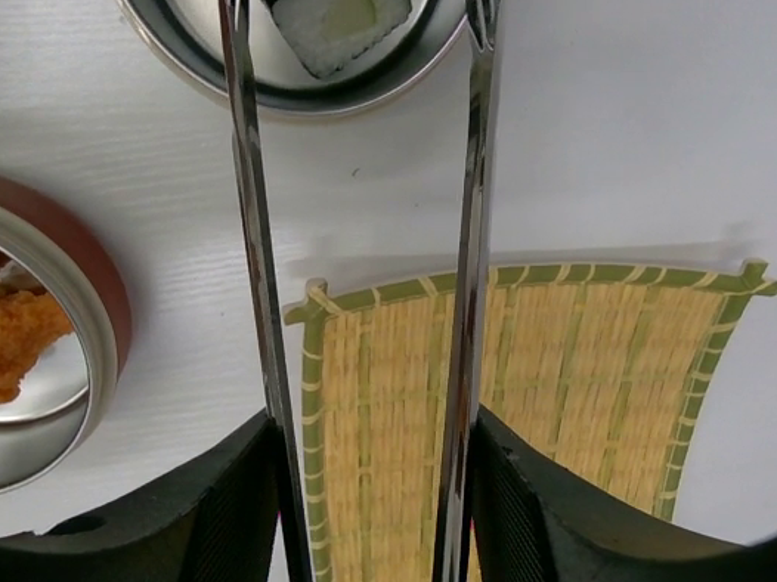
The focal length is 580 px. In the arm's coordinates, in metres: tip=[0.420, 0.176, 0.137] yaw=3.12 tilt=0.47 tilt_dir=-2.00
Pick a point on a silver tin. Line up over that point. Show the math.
Silver tin: at (172, 12)
Going straight down, the gripper lands at: (329, 291)
Gap right in the image ≈ -0.050 m
Gap up in the image ≈ 0.098 m
Image right, in the arm's axes = (cos(yaw), sin(yaw)) = (cos(3.12), sin(3.12)) = (-1.000, 0.022)
Image up, in the arm's axes = (-sin(yaw), cos(yaw)) = (-0.022, -1.000)
Move = gap right · image right + gap up · image up = -0.050 · (-1.000, 0.022) + 0.098 · (-0.022, -1.000) = (0.048, -0.099) m
New position = tip + move = (0.420, 0.176) + (0.048, -0.099) = (0.468, 0.077) m
Distance to move = √(0.048² + (-0.099)²) = 0.110 m
Lined up already (within 0.02 m)? 0.110 ≥ 0.02, so no
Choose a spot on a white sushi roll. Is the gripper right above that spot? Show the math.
White sushi roll: at (330, 16)
Going straight down, the gripper lands at: (329, 291)
Gap right in the image ≈ 0.000 m
Gap up in the image ≈ 0.095 m
Image right, in the arm's axes = (cos(yaw), sin(yaw)) = (cos(3.12), sin(3.12)) = (-1.000, 0.022)
Image up, in the arm's axes = (-sin(yaw), cos(yaw)) = (-0.022, -1.000)
Move = gap right · image right + gap up · image up = 0.000 · (-1.000, 0.022) + 0.095 · (-0.022, -1.000) = (-0.002, -0.095) m
New position = tip + move = (0.420, 0.176) + (-0.002, -0.095) = (0.418, 0.081) m
Distance to move = √((-0.002)² + (-0.095)²) = 0.095 m
Lined up (within 0.02 m)? 0.095 ≥ 0.02, so no
